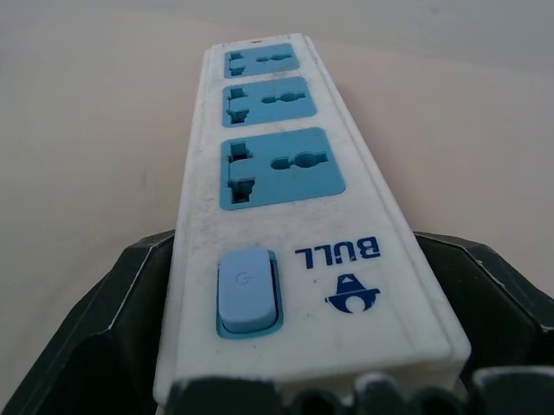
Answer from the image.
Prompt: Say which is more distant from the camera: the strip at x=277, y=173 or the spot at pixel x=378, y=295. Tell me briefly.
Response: The strip at x=277, y=173.

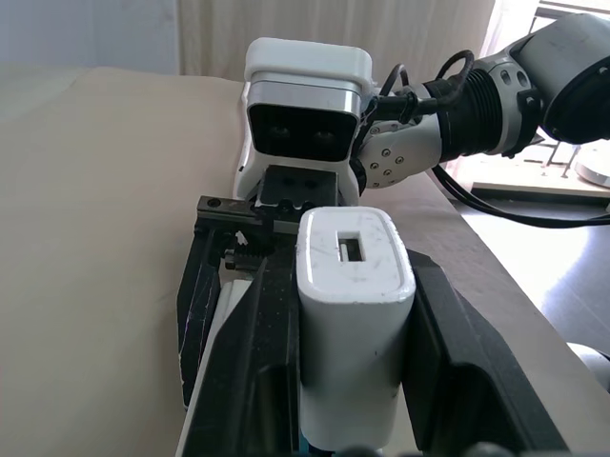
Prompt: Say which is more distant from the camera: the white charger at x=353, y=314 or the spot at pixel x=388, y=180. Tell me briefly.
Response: The spot at pixel x=388, y=180.

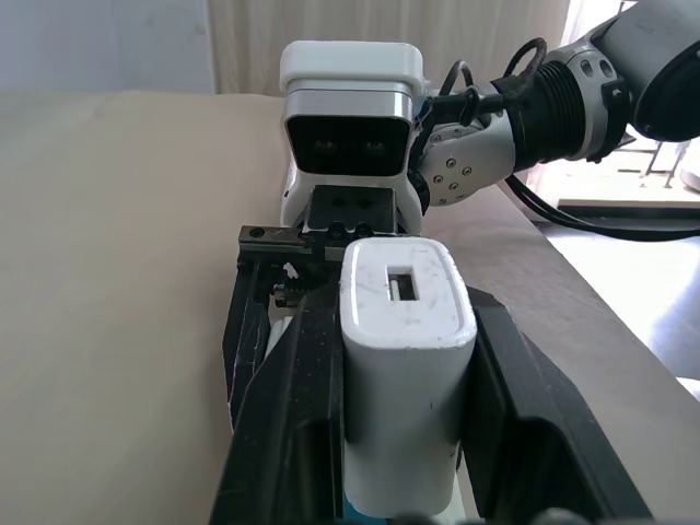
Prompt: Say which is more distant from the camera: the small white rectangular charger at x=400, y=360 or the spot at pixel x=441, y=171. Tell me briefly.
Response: The spot at pixel x=441, y=171.

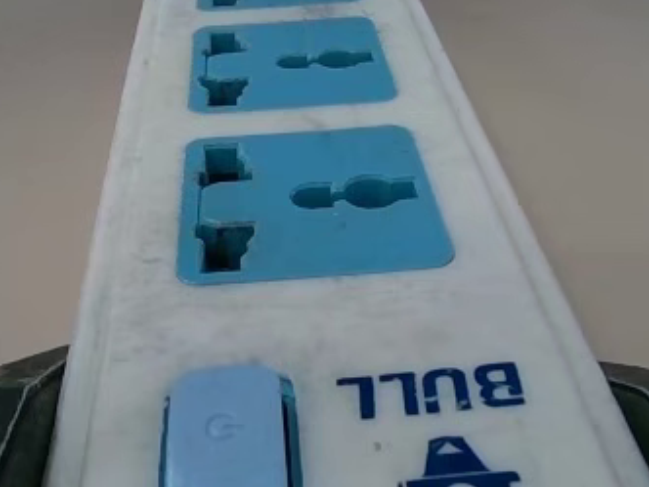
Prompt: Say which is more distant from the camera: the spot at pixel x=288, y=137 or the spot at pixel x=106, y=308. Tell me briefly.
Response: The spot at pixel x=288, y=137.

